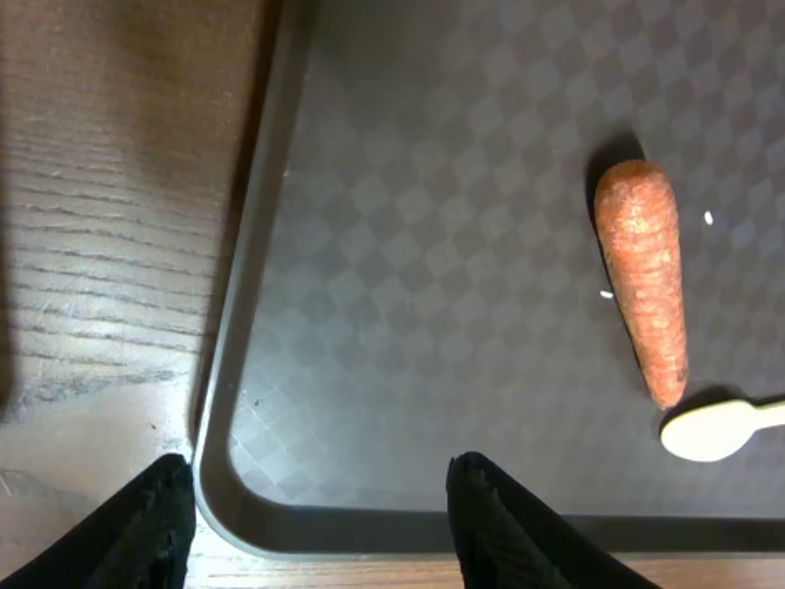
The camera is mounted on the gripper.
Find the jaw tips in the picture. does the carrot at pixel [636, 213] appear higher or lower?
The carrot at pixel [636, 213] is higher in the picture.
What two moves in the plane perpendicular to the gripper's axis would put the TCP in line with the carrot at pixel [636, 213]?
For a straight-on approach to the carrot, shift the end effector 0.114 m right and 0.013 m up.
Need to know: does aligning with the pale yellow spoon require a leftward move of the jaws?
no
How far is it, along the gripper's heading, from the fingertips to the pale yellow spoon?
Depth-wise, along the approach, the pale yellow spoon lies in front of the fingers by 0.138 m.
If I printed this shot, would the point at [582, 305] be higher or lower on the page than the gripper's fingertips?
The point at [582, 305] is higher in the shot.
